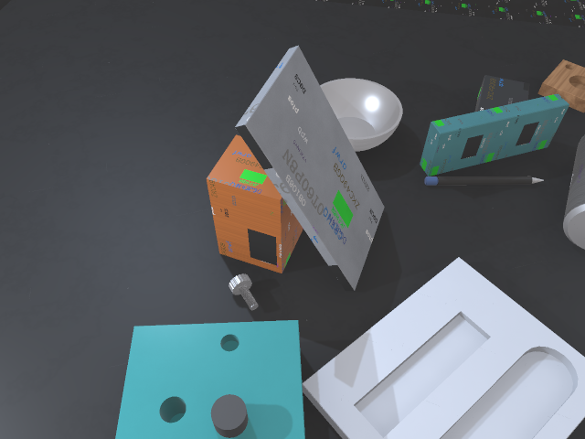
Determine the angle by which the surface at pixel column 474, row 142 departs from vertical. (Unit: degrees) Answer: 0 degrees
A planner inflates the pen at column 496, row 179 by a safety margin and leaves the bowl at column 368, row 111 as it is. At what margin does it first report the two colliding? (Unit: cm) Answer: 5.8 cm
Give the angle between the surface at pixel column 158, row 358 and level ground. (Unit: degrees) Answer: 0 degrees
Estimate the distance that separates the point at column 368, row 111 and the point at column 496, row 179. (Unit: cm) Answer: 16.3 cm
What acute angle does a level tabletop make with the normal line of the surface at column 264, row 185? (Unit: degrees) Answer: 90 degrees
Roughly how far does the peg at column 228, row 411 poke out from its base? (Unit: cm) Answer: 1.6 cm
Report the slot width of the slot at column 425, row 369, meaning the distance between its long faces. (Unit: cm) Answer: 3.1 cm
